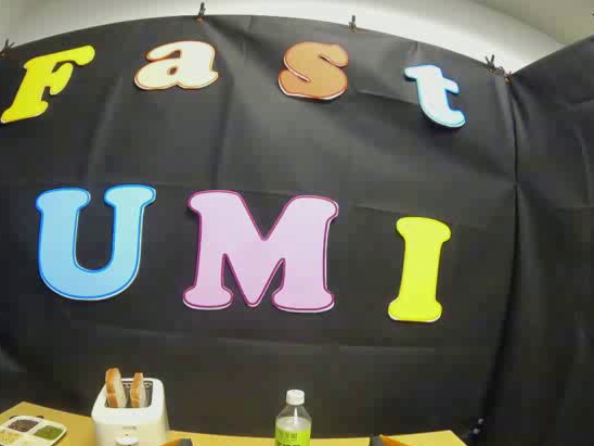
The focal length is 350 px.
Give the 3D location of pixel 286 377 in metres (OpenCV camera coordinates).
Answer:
(-0.023, 0.403, 0.743)

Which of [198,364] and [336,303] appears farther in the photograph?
[336,303]

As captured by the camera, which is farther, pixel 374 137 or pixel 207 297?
pixel 374 137

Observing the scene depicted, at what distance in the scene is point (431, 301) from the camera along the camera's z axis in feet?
2.795

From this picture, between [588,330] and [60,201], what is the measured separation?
138.6 centimetres

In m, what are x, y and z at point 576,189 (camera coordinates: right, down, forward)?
(0.783, -0.170, 0.779)

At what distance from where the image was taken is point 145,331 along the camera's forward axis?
2.346 ft

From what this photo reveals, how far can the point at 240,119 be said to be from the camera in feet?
2.790

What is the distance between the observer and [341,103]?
0.908 m

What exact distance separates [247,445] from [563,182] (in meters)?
1.141

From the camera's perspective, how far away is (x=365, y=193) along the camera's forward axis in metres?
0.871

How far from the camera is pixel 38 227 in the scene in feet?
2.357

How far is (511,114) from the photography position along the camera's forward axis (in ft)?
3.327

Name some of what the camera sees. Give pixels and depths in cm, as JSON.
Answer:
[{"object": "small divided dish", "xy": [27, 433], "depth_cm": 43.3}, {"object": "white toaster", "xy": [130, 421], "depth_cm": 39.9}, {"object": "green-labelled bottle", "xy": [292, 440], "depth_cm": 44.0}]

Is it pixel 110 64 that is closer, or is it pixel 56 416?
pixel 56 416

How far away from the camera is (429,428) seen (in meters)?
0.779

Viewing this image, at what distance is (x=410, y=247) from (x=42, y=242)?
3.015 ft

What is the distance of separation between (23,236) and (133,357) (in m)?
0.463
